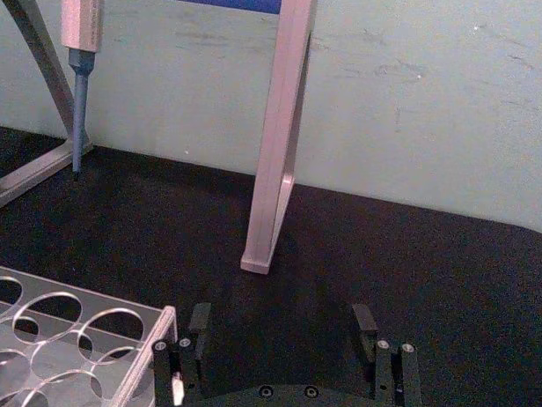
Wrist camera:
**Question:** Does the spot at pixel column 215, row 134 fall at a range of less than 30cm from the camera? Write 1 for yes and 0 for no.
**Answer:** 0

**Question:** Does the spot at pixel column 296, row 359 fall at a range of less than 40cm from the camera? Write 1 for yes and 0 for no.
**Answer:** 1

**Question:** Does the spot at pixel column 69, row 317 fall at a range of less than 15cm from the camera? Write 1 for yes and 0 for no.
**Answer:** 0

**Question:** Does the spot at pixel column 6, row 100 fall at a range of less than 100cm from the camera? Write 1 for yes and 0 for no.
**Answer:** 1

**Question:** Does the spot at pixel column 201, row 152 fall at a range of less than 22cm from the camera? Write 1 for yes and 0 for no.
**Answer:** 0

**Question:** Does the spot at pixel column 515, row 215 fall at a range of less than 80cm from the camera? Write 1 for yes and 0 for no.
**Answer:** 1

